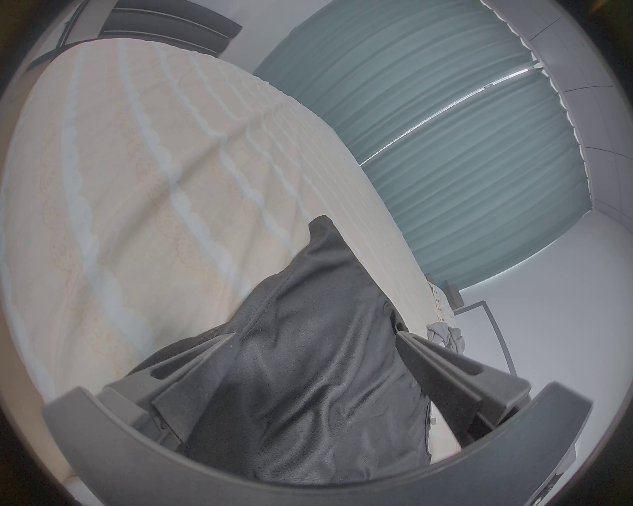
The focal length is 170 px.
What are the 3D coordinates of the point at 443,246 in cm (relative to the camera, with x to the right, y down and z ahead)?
(128.1, -6.9, 147.2)

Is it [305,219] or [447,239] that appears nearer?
[305,219]

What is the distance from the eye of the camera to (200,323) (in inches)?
3.63

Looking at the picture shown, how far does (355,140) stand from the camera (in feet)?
4.44

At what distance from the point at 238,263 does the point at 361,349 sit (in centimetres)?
18.0

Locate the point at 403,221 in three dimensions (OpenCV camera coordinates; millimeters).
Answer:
(840, -307, 1525)

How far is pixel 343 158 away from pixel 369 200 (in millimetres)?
229

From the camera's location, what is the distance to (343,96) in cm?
119.5

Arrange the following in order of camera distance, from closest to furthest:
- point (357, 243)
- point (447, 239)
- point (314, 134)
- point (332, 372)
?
point (332, 372)
point (357, 243)
point (314, 134)
point (447, 239)

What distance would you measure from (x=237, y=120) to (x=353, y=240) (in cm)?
29.9

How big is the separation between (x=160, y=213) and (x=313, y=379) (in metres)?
0.18

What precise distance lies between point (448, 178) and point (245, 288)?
175.3cm

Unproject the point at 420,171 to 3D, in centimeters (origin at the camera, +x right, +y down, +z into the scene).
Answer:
(91.7, -71.3, 126.9)

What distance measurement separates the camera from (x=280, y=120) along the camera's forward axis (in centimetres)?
34.9

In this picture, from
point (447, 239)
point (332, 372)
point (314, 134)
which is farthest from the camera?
point (447, 239)

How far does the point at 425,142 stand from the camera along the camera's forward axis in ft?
3.73

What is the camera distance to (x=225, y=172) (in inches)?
6.21

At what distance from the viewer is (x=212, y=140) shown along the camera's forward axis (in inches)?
6.03

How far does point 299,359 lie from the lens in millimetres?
129

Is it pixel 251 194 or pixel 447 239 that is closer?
pixel 251 194

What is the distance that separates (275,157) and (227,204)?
146 millimetres

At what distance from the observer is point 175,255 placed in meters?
0.10

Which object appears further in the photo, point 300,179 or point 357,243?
point 357,243
